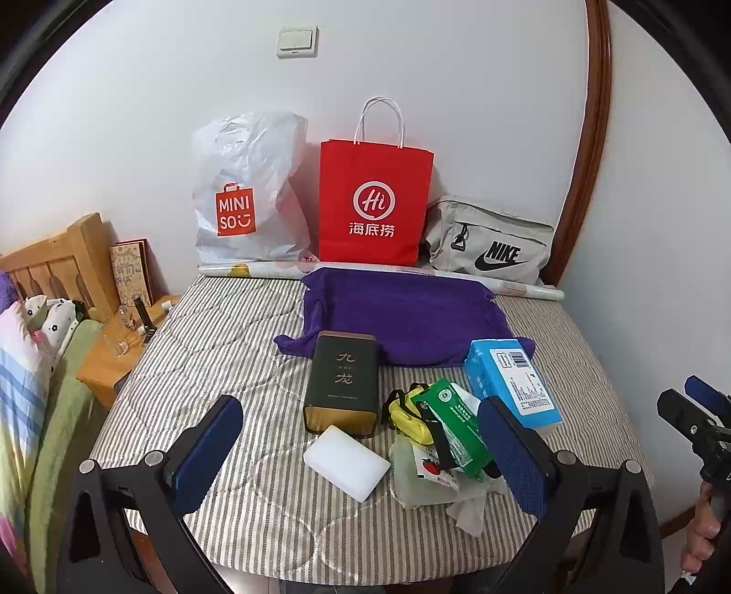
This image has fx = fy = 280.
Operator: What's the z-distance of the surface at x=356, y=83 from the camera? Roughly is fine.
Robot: 0.46 m.
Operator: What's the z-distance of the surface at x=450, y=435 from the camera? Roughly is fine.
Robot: 0.29 m.
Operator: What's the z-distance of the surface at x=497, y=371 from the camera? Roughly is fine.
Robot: 0.34 m.
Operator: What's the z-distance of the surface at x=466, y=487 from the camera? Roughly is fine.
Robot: 0.24 m.
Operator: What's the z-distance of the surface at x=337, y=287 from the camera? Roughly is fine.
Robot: 0.53 m.
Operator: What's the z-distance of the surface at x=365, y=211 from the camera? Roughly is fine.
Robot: 0.56 m.
